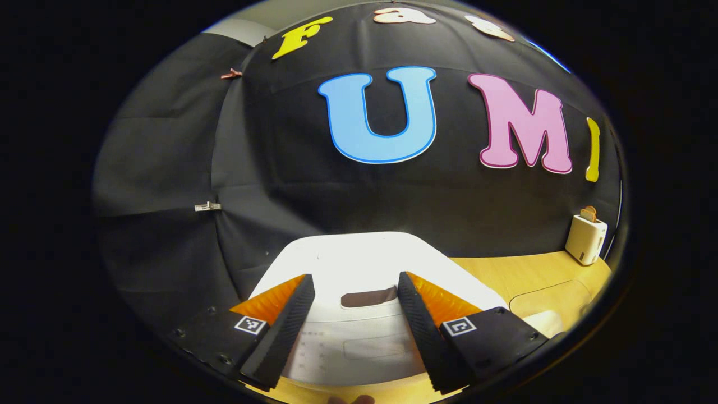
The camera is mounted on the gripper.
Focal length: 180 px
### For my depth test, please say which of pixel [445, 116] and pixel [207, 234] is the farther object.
Pixel [207, 234].

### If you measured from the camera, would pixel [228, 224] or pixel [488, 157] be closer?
Pixel [488, 157].

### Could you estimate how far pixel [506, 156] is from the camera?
32.6 centimeters.

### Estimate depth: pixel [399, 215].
49.8 centimeters.

